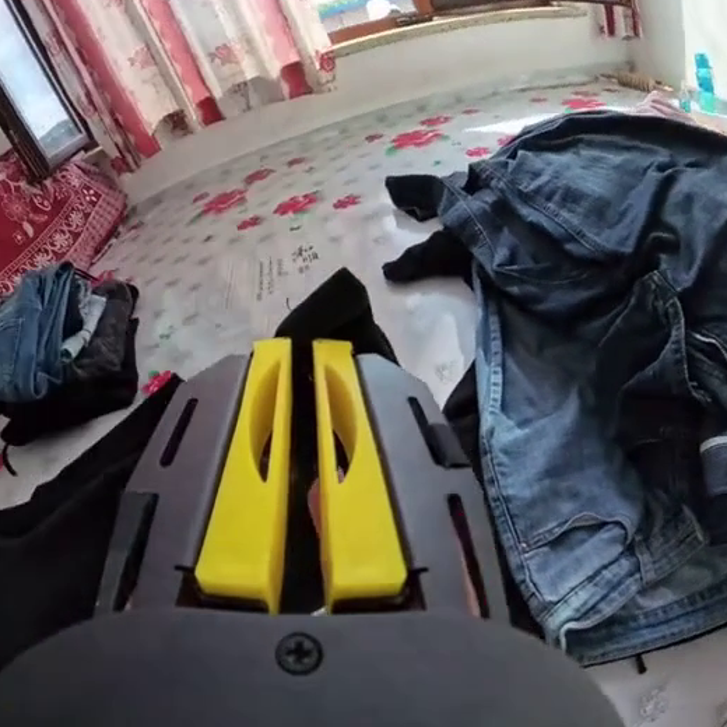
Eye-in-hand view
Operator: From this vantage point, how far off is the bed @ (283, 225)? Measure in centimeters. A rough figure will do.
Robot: 123 cm
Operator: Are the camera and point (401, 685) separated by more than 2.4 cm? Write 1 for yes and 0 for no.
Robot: 1
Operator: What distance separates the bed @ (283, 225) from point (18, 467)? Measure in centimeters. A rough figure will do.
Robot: 108 cm
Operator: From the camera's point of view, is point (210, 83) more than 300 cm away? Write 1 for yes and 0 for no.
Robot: 0
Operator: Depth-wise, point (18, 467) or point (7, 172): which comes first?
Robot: point (18, 467)
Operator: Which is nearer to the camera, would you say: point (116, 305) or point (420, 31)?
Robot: point (116, 305)
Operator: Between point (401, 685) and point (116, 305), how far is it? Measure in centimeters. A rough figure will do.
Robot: 122 cm
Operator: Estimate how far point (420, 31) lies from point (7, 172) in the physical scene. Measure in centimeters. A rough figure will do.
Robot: 211 cm
